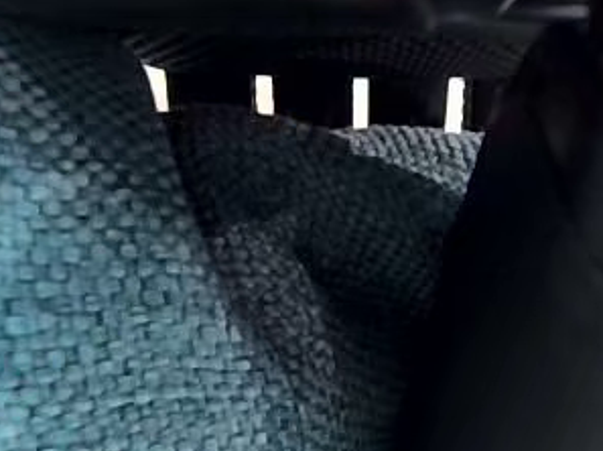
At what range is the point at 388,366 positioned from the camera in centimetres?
6.6

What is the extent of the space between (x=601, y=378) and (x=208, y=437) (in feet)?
0.12

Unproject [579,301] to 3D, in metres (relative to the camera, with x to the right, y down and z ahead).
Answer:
(0.023, 0.006, 0.048)

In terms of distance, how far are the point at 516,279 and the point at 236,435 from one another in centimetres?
2.9

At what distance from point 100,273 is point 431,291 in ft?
0.11

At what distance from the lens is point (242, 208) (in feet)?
0.20

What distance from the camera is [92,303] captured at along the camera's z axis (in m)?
0.05

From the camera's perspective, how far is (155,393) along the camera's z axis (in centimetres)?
5.4

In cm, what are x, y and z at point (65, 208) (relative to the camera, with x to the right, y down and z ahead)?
(-2.0, -0.1, 5.4)

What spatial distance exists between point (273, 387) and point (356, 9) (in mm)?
36

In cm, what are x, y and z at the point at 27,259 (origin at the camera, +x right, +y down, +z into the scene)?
(-2.2, 0.3, 5.2)

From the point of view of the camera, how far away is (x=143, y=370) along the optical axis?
5.4 centimetres

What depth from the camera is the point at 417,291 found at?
0.07 m

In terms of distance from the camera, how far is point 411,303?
66mm

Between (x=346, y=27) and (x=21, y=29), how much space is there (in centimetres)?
2.9

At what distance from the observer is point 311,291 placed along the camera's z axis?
0.06 metres

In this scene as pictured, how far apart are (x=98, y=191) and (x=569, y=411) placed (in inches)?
1.80

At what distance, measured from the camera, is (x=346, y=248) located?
0.06 meters
